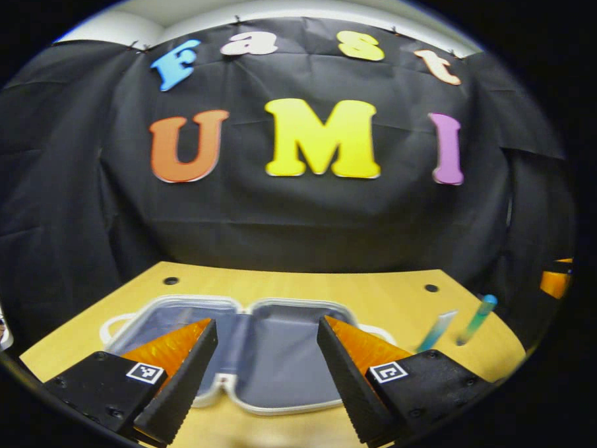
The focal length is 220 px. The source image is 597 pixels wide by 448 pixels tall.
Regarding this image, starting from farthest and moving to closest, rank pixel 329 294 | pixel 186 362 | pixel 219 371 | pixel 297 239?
1. pixel 297 239
2. pixel 329 294
3. pixel 219 371
4. pixel 186 362

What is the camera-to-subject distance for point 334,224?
0.626 m

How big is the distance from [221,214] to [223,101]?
43.6 centimetres

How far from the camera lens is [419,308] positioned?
442 mm

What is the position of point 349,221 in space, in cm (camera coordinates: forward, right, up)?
(62.4, 15.7, 1.0)

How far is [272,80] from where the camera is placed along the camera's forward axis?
52.8cm

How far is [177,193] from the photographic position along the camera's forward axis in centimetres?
60.6

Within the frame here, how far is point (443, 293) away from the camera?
501mm

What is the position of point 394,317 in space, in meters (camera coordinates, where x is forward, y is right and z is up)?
(0.415, 0.237, -0.246)

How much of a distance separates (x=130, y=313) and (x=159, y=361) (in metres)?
0.435

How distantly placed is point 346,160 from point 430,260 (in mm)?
522

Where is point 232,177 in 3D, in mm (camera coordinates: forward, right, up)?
(599, -197, 161)

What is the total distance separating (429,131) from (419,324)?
2.192 feet

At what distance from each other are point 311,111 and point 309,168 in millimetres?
205

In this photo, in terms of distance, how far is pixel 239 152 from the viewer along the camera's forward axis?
0.584 meters

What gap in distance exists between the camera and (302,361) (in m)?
0.278

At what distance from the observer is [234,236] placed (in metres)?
0.638

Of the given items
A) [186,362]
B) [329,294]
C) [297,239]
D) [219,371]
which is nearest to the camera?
[186,362]

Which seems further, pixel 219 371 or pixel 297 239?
pixel 297 239

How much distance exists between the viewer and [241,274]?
1.979ft

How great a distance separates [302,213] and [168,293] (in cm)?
45.9

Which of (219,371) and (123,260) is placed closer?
(219,371)
